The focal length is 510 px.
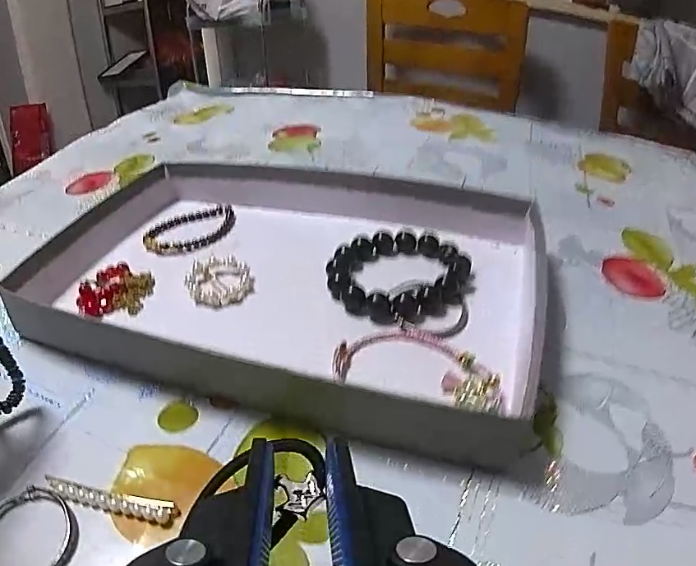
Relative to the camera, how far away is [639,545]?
0.532 ft

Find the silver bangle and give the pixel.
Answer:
(28, 539)

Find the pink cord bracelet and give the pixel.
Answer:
[408,358]

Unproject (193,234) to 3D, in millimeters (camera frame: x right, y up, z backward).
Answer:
(-112, 37, -358)

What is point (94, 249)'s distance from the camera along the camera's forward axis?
332mm

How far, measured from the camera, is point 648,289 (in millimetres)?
308

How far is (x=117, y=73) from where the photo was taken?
2304mm

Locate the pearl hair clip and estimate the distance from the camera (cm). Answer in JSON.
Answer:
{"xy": [112, 502], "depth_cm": 17.7}

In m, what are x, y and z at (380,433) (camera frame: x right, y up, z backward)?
(0.014, -0.062, -0.205)

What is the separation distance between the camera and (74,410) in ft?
0.730

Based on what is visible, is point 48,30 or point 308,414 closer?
point 308,414

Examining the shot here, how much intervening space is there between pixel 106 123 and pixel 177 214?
2.554 meters

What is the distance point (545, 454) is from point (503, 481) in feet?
0.086

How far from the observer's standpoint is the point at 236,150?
511mm

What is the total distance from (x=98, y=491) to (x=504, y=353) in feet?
0.677

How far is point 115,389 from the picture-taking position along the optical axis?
0.235m

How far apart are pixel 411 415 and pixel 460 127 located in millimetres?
453

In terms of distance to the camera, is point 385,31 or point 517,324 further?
point 385,31

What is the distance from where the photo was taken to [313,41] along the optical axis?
1391 millimetres

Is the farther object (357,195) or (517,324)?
(357,195)
